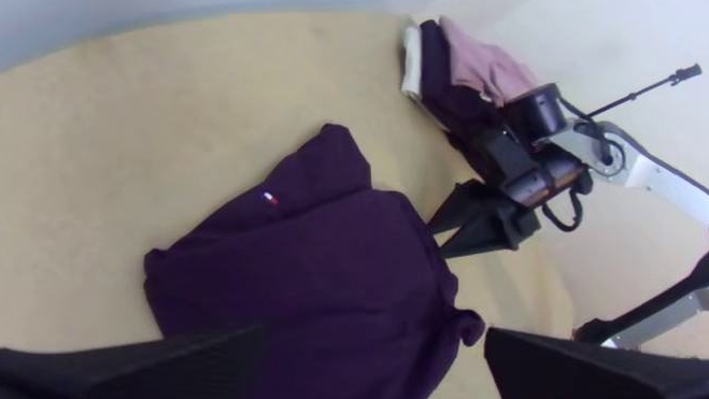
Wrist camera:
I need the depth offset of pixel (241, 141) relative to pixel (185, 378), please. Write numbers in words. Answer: Twenty-eight centimetres.
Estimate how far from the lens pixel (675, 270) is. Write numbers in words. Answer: One hundred thirty-eight centimetres.
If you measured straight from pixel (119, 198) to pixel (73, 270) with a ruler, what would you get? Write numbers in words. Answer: Seven centimetres.
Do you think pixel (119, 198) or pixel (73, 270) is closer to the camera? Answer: Pixel (73, 270).
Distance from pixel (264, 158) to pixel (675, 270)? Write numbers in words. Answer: Two hundred seven centimetres.
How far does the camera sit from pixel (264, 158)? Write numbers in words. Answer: Thirty-five centimetres.
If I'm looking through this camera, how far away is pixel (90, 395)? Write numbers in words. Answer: Four centimetres.
